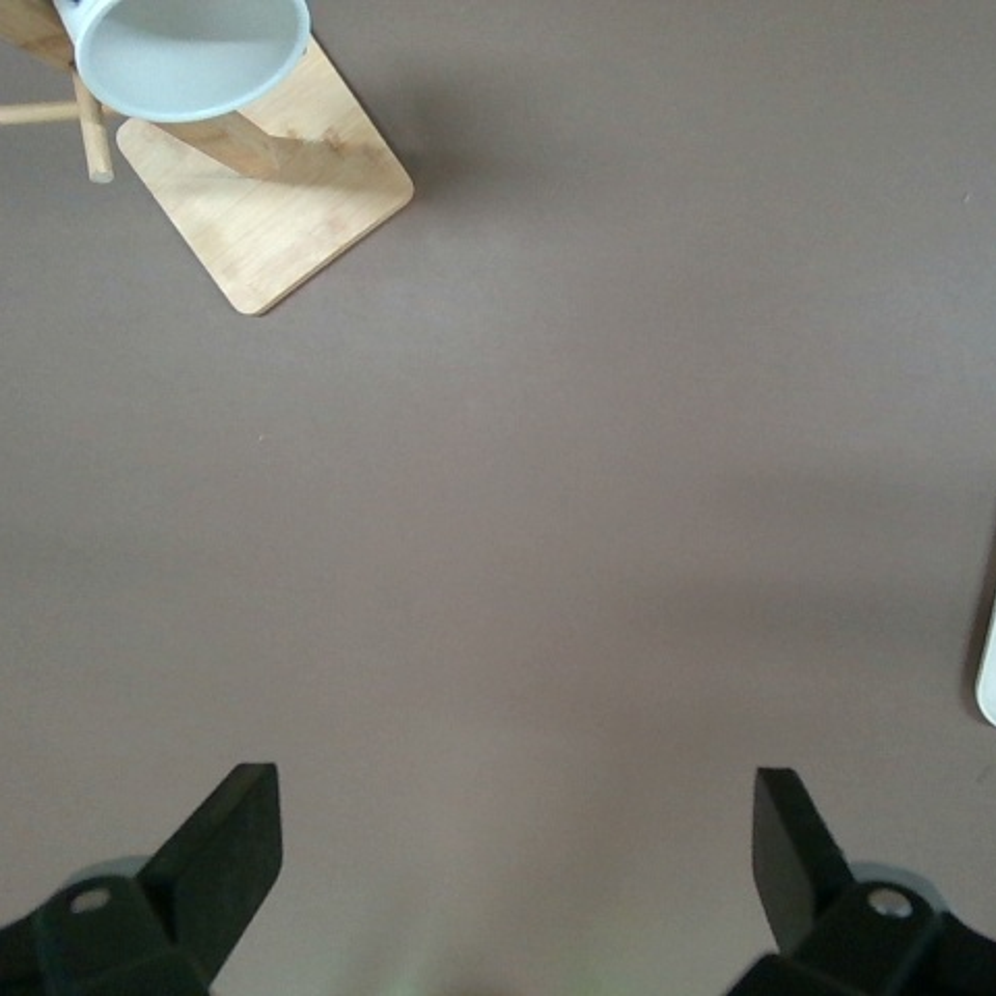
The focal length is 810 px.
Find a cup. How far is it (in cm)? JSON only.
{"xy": [160, 61], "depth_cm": 32.1}
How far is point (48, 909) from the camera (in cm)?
10.3
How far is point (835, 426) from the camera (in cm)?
60.0
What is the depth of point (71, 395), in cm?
61.8
